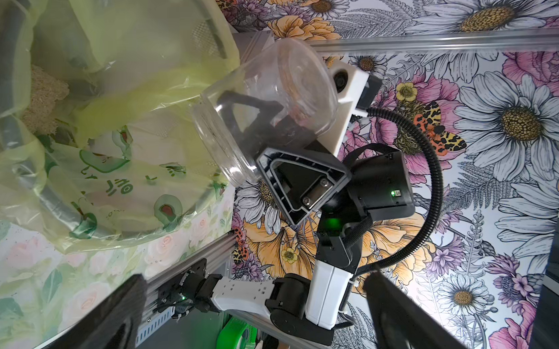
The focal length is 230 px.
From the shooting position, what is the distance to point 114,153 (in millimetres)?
287

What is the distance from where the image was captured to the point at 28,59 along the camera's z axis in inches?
4.35

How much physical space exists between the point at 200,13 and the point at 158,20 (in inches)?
1.69

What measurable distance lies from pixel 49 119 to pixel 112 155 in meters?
0.100

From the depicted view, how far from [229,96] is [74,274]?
461mm

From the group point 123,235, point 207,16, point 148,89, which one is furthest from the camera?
point 148,89

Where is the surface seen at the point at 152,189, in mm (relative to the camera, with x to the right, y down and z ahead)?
(-139, 15, 237)

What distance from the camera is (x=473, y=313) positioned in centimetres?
79.4

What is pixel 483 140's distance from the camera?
2.399 feet

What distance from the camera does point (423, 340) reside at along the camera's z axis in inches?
2.79

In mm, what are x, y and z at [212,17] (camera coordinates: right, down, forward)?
(-73, -161, 232)

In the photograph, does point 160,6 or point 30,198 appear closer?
point 30,198

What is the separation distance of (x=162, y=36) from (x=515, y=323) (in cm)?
112.6

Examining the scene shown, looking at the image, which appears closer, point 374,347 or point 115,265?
point 115,265

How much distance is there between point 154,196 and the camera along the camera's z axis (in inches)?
9.11

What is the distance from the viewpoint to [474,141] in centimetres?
73.6

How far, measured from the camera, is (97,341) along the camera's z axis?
6.8cm
